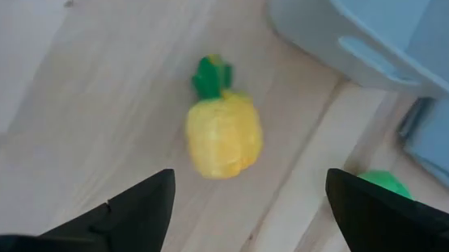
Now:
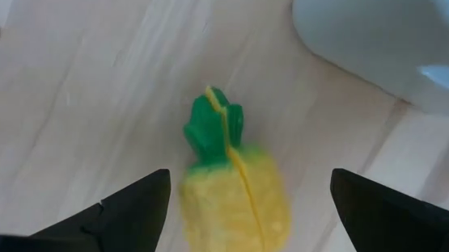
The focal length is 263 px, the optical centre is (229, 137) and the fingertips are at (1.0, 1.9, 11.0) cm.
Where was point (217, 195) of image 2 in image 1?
[214, 118]
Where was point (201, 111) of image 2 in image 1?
[204, 64]
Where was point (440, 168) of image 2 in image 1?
[370, 130]
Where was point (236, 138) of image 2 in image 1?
[228, 83]
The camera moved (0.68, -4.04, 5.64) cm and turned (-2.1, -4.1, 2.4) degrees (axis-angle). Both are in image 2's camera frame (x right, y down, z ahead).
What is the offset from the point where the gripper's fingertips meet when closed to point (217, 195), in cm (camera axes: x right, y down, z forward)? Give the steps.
Same point in image 1: (214, 118)
Lens distortion: small
With the camera's turn undone = (214, 118) rotated by (2.1, 4.1, -2.4) degrees = (232, 109)
Shift in y = 109 - 195 = -86 px
Pixels from centre = 109 - 137 = -28 px
Depth = (focal length · move down - pixels from centre · move ahead) / shift = (263 · (-4.04) - (-28) · 5.64) / (-86) = (-1062.52 - (-157.92)) / (-86) = -904.6 / (-86) = 10.5 cm
Right of the camera = (x - centre x) · depth / focal length = (217 - 229) · 10.5 / 263 = -0.5 cm
Down from the camera = (y - centre y) · depth / focal length = (195 - 137) · 10.5 / 263 = 2.3 cm
Offset = (right, down, depth) - fingertips = (-0.5, 2.3, 10.5) - (1.0, 1.9, 11.0) = (-1.5, 0.4, -0.5) cm
If I closed now, would that point be between the fingertips? yes
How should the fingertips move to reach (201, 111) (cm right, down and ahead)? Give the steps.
Same point in image 1: (204, 64)
Lens distortion: small
With the camera's turn undone = (204, 64) rotated by (2.1, 4.1, -2.4) degrees = (219, 55)
Shift in y = 55 - 111 = -56 px
Pixels from centre = 55 - 137 = -82 px
Depth = (focal length · move down - pixels from centre · move ahead) / shift = (263 · (-4.04) - (-82) · 5.64) / (-56) = (-1062.52 - (-462.48)) / (-56) = -600.04 / (-56) = 10.7 cm
Right of the camera = (x - centre x) · depth / focal length = (201 - 229) · 10.7 / 263 = -1.1 cm
Down from the camera = (y - centre y) · depth / focal length = (111 - 137) · 10.7 / 263 = -1.1 cm
Offset = (right, down, depth) - fingertips = (-1.1, -1.1, 10.7) - (1.0, 1.9, 11.0) = (-2.1, -3.0, -0.3) cm
If I closed now, would that point be between the fingertips? no
